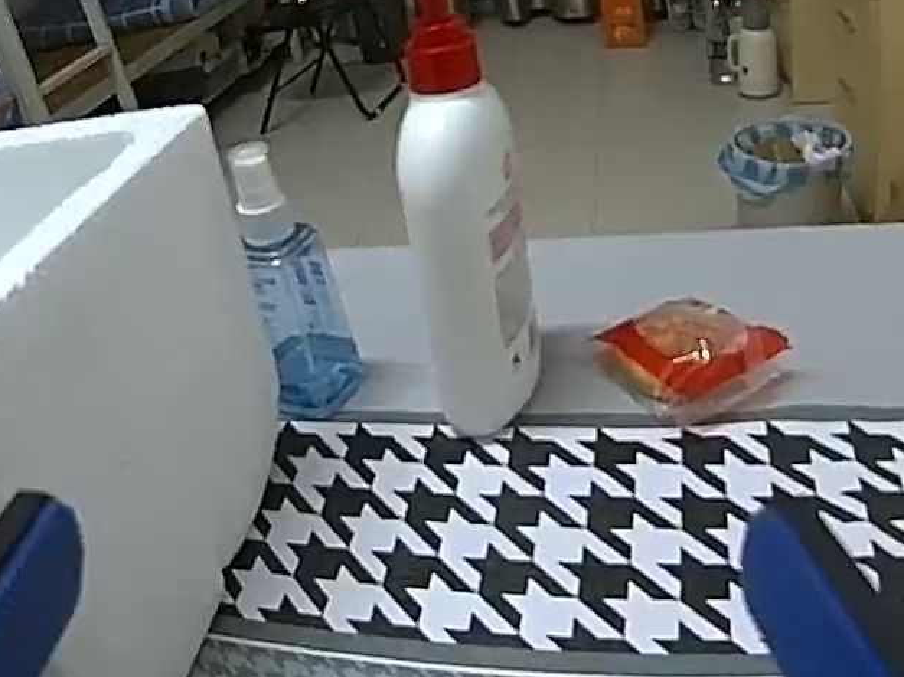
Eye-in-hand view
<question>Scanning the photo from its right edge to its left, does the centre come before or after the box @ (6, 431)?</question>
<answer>before</answer>
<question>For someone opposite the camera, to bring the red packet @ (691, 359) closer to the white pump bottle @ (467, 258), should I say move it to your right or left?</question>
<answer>right</answer>
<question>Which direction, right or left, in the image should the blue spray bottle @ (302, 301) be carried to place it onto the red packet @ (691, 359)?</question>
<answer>right</answer>
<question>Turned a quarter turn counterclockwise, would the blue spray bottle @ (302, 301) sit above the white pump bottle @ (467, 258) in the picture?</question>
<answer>no</answer>
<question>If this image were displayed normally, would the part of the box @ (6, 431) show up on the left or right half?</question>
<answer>left</answer>
